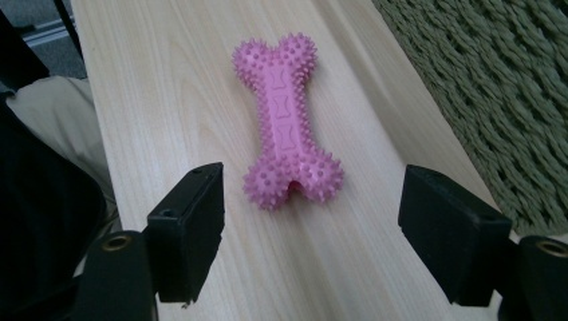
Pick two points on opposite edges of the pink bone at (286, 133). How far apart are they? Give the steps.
True size ~ 9.6 cm
Opposite edges: (275, 46), (294, 188)
Size in pixels = sqrt((294 - 275)**2 + (188 - 46)**2) = 143 px
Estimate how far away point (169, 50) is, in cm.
23.0
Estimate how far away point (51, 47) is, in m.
1.103
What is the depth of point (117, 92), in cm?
21.8
